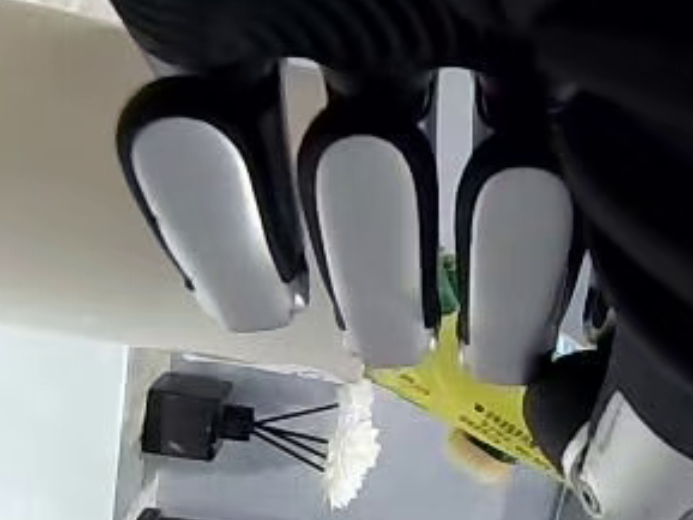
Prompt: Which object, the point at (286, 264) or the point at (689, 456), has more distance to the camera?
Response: point at (286, 264)

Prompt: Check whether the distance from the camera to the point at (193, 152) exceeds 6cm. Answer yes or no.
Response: Yes.

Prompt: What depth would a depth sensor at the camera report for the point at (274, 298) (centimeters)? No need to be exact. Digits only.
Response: 12

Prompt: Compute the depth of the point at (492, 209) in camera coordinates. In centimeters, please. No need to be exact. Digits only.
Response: 9

